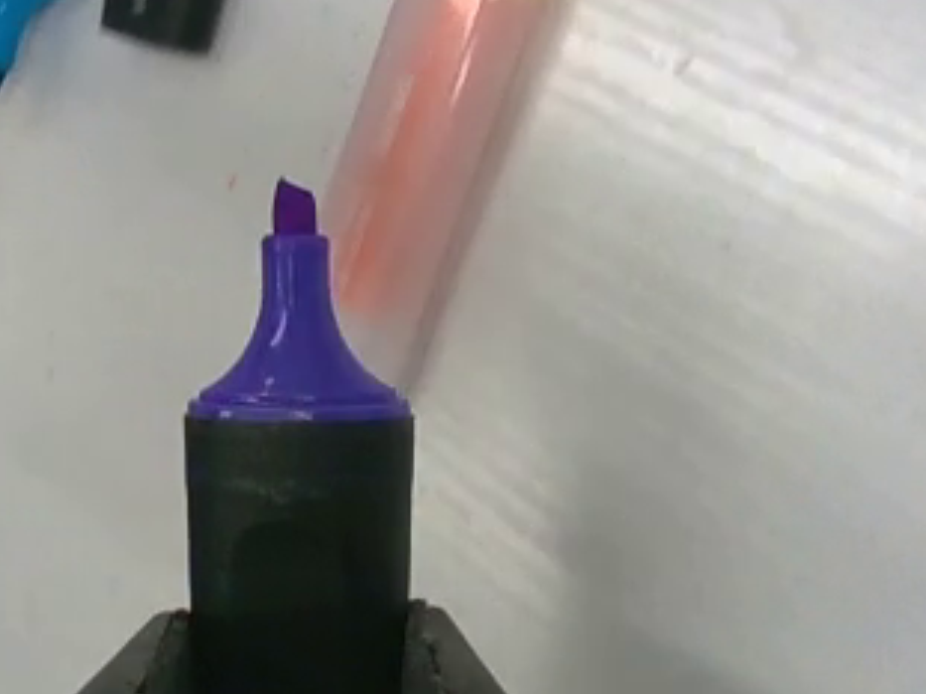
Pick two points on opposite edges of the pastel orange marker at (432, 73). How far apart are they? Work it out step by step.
Physical size ≈ 2.3 cm
Edges: (377, 54), (504, 98)
Size in pixels = √((504 - 377)² + (98 - 54)²) = 134 px
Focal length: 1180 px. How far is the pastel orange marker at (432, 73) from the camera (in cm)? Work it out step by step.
Depth = focal length · physical size / size in pixels = 1180 · 2.3 / 134 = 20.3 cm
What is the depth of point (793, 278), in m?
0.179
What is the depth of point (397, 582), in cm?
14.0
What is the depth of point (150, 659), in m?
0.123
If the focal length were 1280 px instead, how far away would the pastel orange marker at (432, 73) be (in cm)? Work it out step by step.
Depth = focal length · physical size / size in pixels = 1280 · 2.3 / 134 = 22.0 cm
